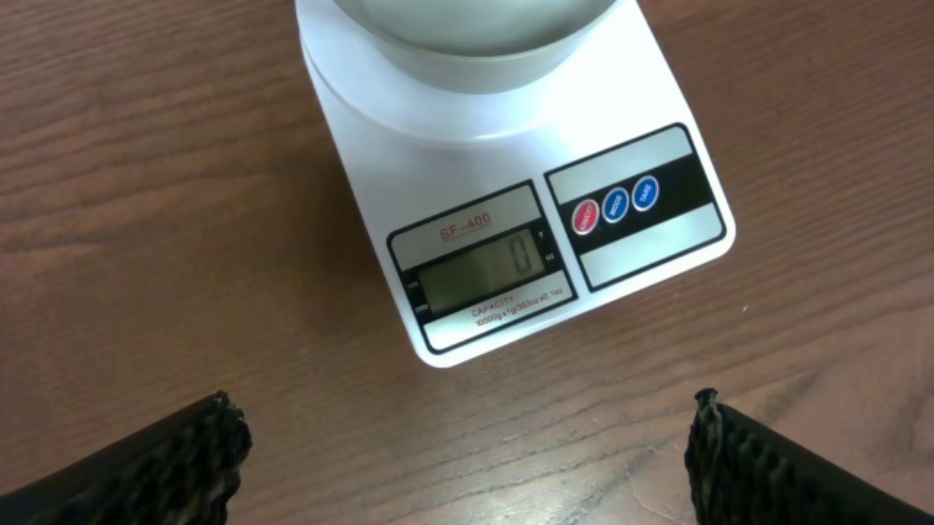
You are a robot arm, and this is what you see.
object width the display located at <485, 270>: 0.8 inches
the display located at <485, 270> end-to-end length: 2.0 inches
distance camera to the display located at <485, 270>: 7.9 inches
